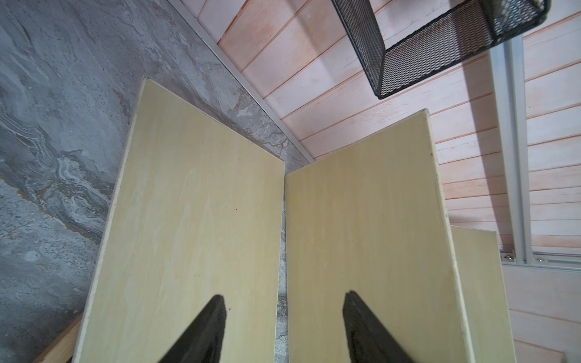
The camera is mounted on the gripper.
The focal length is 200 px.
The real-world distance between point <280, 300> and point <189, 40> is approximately 48.8 cm.
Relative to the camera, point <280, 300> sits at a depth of 41.4 cm.
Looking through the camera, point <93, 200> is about 24.8 cm away.
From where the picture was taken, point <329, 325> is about 32.8 cm away.
